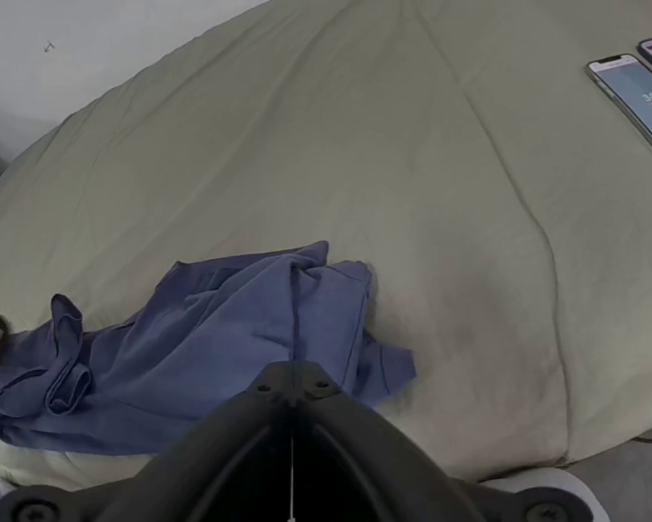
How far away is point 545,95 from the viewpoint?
0.302 m

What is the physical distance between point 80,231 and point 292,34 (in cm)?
50.7

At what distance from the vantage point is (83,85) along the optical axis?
1073mm

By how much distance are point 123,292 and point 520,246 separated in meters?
0.390

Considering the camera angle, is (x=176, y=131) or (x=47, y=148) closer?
(x=176, y=131)

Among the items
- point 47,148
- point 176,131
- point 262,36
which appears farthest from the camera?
point 47,148

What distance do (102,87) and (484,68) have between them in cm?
131.9

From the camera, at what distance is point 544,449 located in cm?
17.2

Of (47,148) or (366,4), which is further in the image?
(47,148)

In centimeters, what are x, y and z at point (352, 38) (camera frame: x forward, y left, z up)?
(49.5, -4.6, 33.6)

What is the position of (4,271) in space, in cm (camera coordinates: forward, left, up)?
(54.2, 62.0, -4.5)

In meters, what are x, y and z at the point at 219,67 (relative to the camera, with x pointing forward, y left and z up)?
(0.631, 0.204, 0.374)

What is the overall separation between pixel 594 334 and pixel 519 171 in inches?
5.71

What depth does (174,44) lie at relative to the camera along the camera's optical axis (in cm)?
102.9

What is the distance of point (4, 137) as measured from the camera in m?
1.156

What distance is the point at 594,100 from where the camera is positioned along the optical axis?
27.6 cm

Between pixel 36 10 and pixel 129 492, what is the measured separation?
150.0 centimetres

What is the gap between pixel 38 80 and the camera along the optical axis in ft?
3.296

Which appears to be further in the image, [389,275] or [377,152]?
[377,152]

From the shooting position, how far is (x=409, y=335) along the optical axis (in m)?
0.244

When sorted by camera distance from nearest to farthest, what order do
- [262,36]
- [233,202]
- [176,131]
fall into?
[233,202], [176,131], [262,36]

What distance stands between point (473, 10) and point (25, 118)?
1642mm

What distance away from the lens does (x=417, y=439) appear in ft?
0.675
